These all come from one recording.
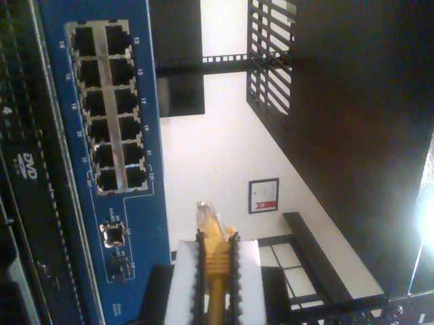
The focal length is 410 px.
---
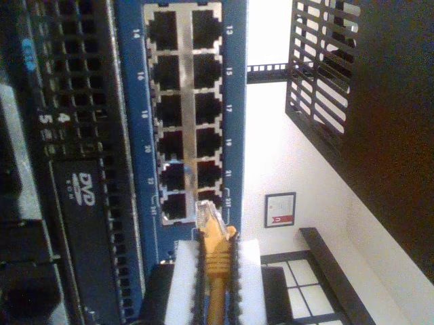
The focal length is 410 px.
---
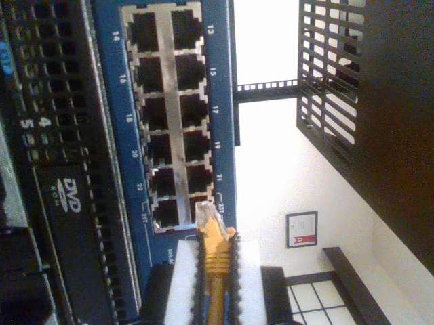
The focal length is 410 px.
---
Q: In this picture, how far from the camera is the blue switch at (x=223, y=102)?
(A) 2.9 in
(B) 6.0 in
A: (B)
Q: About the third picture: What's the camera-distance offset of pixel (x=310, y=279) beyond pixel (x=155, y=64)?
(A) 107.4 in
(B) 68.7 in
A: (A)
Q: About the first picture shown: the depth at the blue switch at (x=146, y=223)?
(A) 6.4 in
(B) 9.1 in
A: (B)
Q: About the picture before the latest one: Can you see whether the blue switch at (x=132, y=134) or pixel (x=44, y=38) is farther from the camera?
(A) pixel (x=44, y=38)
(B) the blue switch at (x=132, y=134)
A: (B)
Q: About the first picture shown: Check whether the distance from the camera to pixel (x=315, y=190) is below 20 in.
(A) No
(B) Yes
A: (B)
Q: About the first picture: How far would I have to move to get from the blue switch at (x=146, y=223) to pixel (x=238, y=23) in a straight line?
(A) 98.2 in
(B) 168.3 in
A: (A)
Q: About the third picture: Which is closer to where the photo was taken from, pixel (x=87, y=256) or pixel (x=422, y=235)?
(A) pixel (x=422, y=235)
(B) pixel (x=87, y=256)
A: (B)
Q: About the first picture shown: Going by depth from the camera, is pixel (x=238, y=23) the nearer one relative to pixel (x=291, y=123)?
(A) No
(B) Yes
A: (A)
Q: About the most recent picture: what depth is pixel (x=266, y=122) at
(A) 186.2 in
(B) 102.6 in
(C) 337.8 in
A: (B)
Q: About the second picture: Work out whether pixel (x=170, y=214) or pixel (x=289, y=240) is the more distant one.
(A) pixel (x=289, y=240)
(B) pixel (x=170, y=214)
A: (A)
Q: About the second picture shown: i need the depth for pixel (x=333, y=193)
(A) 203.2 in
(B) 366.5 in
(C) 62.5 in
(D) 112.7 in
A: (D)
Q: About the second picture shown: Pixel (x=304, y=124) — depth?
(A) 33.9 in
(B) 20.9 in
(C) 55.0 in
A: (B)
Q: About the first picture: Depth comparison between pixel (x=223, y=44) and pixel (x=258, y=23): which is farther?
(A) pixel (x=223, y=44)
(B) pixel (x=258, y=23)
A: (A)
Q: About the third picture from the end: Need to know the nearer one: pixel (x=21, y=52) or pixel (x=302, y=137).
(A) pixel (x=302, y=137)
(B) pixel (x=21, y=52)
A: (B)
